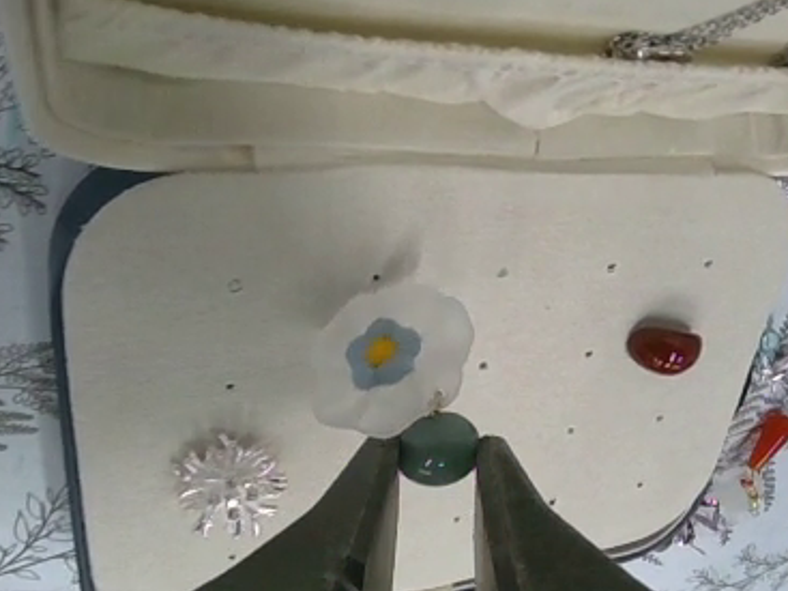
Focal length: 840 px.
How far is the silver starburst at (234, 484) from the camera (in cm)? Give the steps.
True size ≈ 1.9 cm
Edge pixels: (188, 508), (278, 463)
Size in the image = √((278 − 188)² + (508 − 463)²) = 101 px
Distance from the camera = focal length × true size ÷ size in the image = 840 × 1.9 ÷ 101 = 15.8 cm
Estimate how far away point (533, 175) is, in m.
0.154
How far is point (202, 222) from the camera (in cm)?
13.5
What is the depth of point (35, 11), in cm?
8.3
